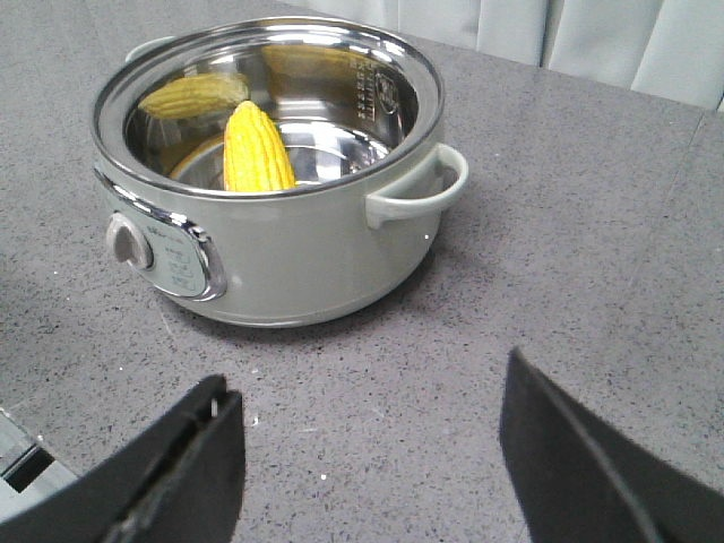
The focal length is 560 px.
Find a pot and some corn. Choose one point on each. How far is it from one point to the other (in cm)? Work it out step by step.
Pot: pixel (308, 253), depth: about 33.4 cm
Corn: pixel (257, 164), depth: about 39.2 cm
Offset across the image: about 7.5 cm
Depth offset = 39.2 - 33.4 = 5.8 cm
Total distance = sqrt(offset across the image^2 + depth offset^2) = sqrt(7.5^2 + 5.8^2) = 9.5 cm
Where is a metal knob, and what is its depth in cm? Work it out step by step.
Location: (127, 242)
Edge pixels: (110, 219), (145, 267)
Apparent size = sqrt((145 - 110)^2 + (267 - 219)^2) = 59 px
Physical size: about 3.6 cm
Distance from the camera = focal length * physical size / apparent size = 560 * 3.6 / 59 = 34.2 cm
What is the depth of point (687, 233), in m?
0.471
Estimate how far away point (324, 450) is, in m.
0.341
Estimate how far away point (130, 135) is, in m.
0.384
